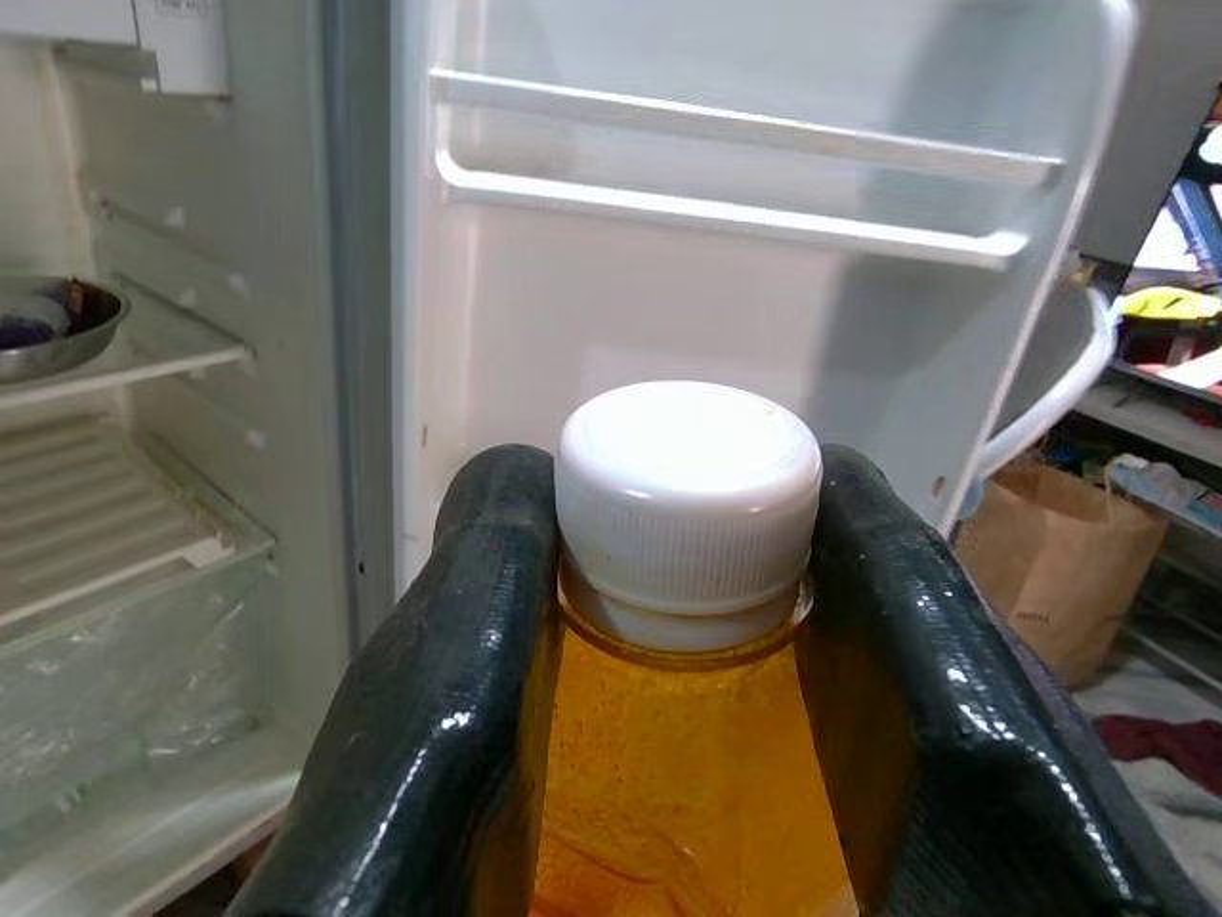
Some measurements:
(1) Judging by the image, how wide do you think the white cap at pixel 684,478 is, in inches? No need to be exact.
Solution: 1 in
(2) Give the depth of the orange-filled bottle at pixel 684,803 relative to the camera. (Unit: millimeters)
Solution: 90 mm
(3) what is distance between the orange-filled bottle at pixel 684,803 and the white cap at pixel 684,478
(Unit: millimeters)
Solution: 42 mm
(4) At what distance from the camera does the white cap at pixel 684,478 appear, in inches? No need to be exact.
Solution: 3 in
